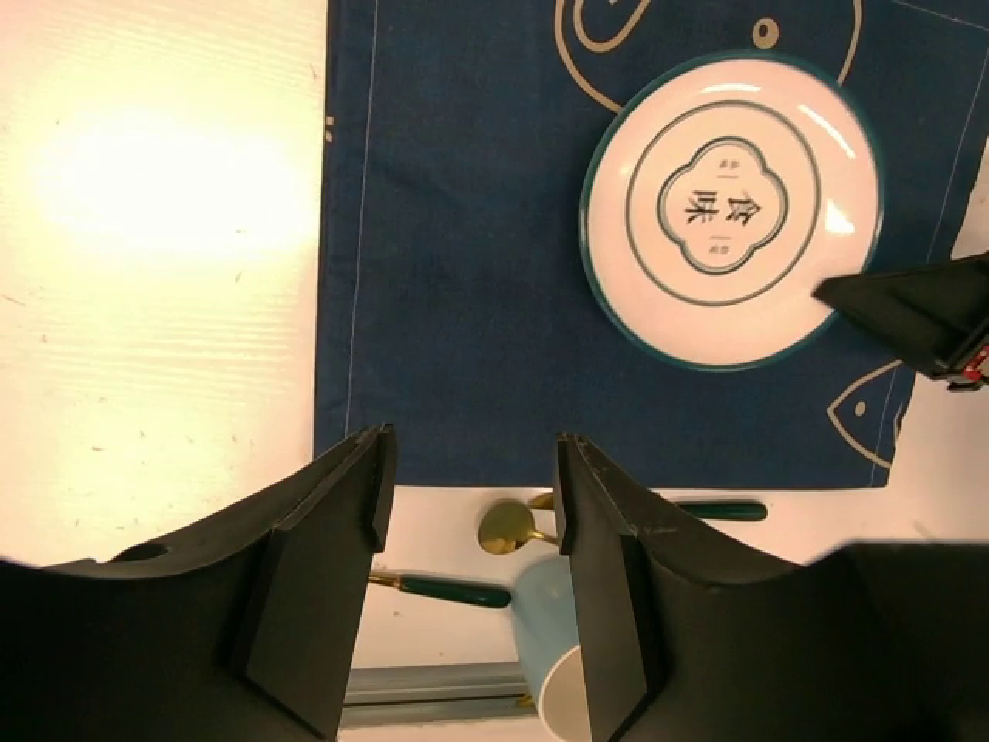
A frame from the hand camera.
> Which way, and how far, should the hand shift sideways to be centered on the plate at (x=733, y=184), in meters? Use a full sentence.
The left/right gap between the gripper fingers and the plate at (x=733, y=184) measures 0.148 m to the right.
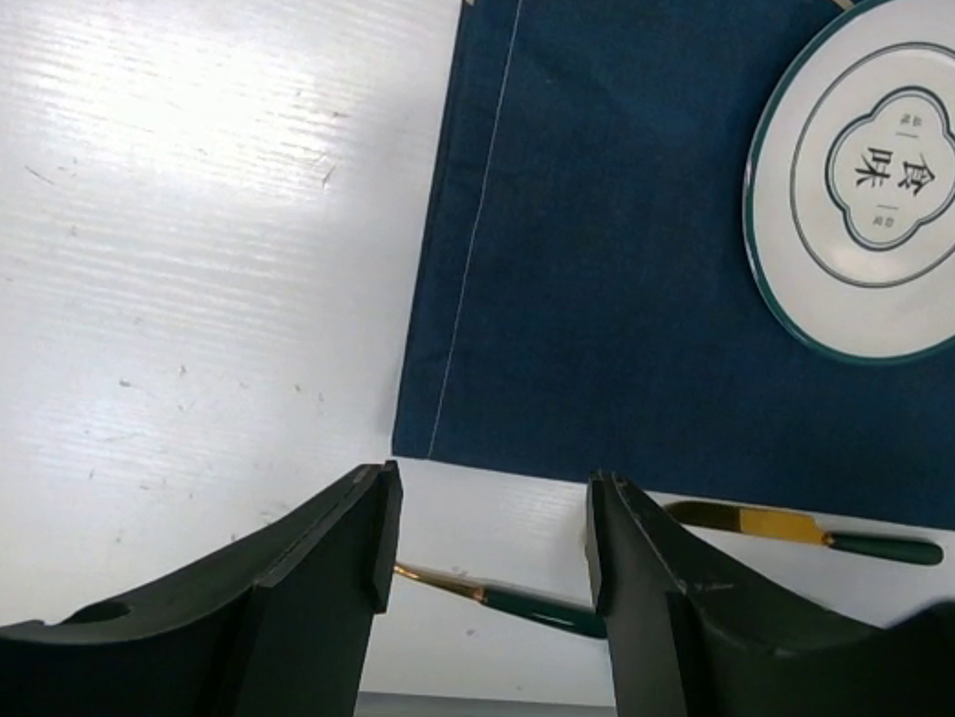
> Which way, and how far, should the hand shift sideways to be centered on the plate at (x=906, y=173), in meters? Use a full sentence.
The left/right gap between the gripper fingers and the plate at (x=906, y=173) measures 0.201 m to the right.
